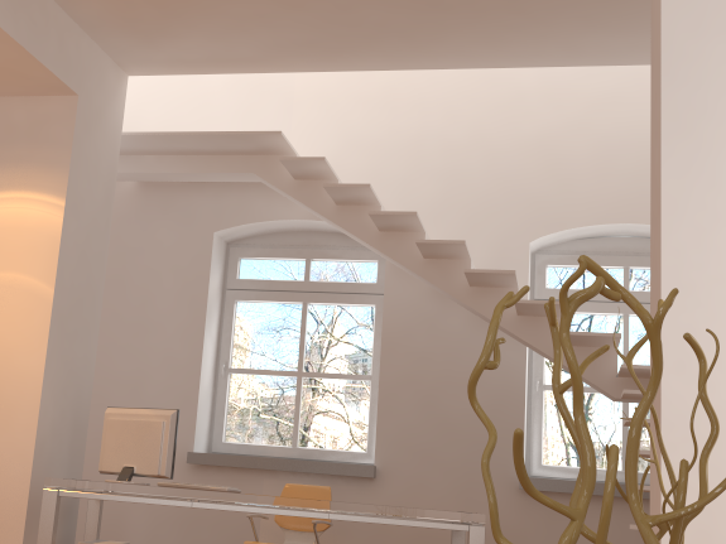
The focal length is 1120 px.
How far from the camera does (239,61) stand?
22.9ft

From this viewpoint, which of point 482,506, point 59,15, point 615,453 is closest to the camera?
point 615,453

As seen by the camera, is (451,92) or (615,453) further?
(451,92)

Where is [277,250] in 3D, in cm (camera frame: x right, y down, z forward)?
(-66, -16, 852)

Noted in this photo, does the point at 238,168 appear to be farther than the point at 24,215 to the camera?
Yes

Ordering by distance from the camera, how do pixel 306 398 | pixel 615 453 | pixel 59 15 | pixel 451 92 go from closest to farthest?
pixel 615 453, pixel 59 15, pixel 451 92, pixel 306 398

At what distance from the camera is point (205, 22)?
6.40 metres

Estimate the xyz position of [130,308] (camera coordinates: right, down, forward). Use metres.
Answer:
(-1.74, 0.28, 8.28)

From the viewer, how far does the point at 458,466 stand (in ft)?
25.1

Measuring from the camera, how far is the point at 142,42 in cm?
674

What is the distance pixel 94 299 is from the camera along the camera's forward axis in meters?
6.88

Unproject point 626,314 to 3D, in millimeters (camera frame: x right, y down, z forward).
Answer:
(1821, 294, 8001)

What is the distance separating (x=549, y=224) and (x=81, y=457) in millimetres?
3523

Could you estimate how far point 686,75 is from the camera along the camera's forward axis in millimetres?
3886

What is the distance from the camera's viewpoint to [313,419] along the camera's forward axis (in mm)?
10007

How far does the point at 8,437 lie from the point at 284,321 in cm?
427

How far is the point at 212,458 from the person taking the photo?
785cm

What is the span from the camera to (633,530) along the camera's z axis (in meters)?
7.38

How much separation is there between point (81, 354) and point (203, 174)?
166cm

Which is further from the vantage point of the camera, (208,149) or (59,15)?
(208,149)

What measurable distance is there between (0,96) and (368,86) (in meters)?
2.82

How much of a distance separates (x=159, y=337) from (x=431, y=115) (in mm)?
2570

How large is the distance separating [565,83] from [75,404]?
4069mm
